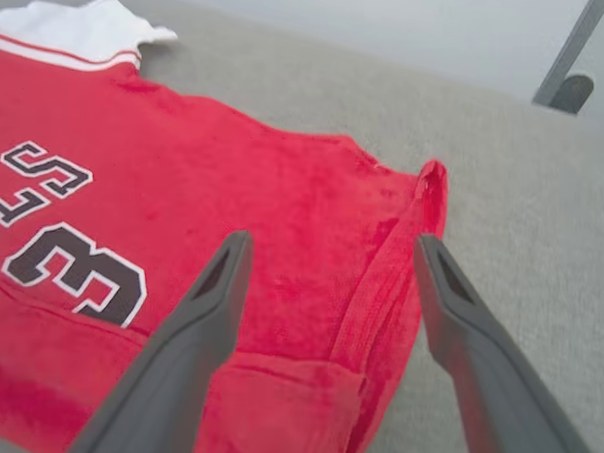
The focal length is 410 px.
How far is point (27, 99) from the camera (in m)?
0.301
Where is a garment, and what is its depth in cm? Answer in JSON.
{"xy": [5, 280], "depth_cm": 21.3}
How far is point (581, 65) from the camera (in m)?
0.606
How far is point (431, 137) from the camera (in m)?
0.316
